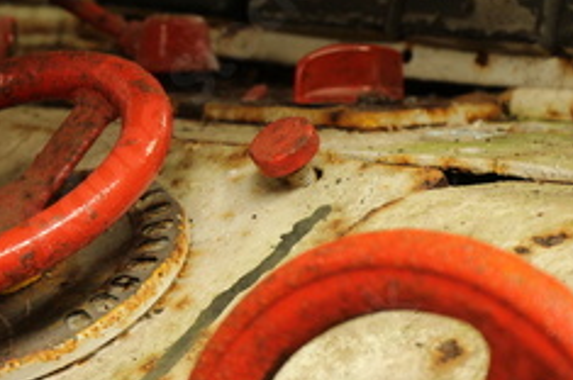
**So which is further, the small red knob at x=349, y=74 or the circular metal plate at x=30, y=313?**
The small red knob is the farther one.

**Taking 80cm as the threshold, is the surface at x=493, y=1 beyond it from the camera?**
yes

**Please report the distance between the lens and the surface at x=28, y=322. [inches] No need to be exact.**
Close to 37in.

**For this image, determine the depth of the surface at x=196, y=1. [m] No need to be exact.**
It's 1.22m away.

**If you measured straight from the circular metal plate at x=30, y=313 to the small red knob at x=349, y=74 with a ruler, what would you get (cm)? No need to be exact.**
Close to 24cm.

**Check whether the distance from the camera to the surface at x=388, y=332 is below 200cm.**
yes

